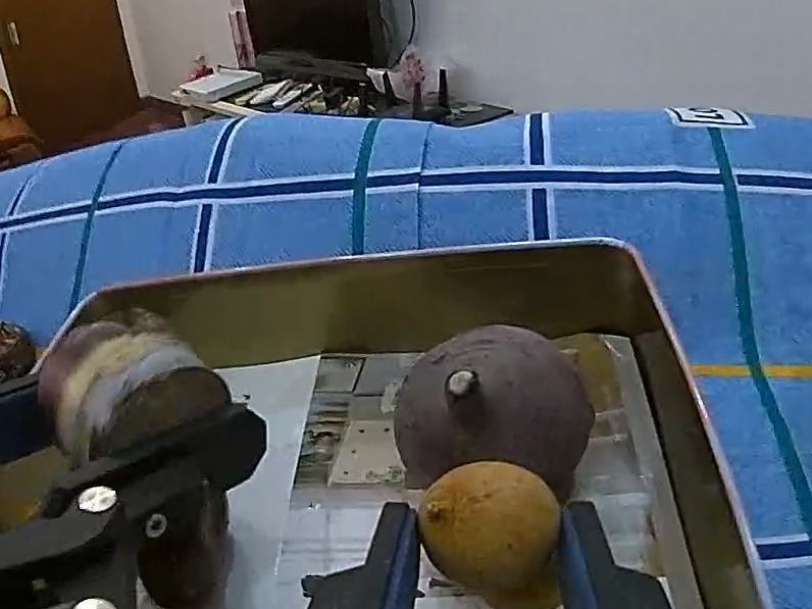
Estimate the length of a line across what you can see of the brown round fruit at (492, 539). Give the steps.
Actual size ≈ 2.5 cm
Edge pixels: (480, 461), (500, 590)
Size in pixels = sqrt((500 - 480)^2 + (590 - 461)^2) = 131 px
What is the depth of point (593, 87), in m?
1.28
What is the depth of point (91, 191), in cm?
28.5
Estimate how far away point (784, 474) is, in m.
0.18
